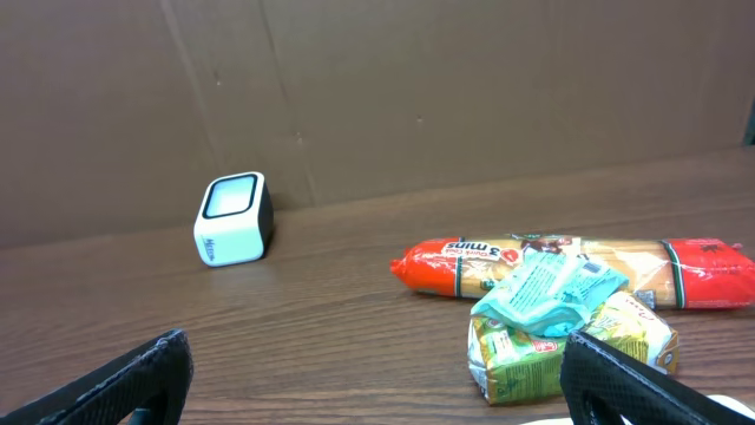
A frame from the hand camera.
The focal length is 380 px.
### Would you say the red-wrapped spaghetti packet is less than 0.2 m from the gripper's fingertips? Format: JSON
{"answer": false}

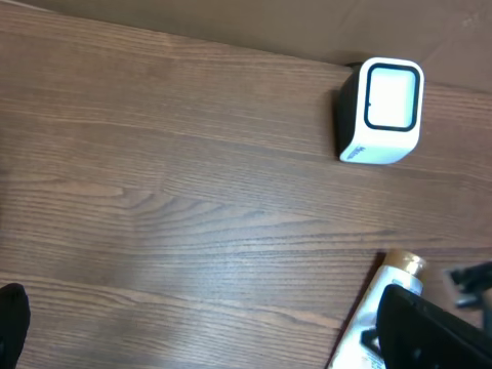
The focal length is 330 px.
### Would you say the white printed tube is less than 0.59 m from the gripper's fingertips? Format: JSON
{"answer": true}

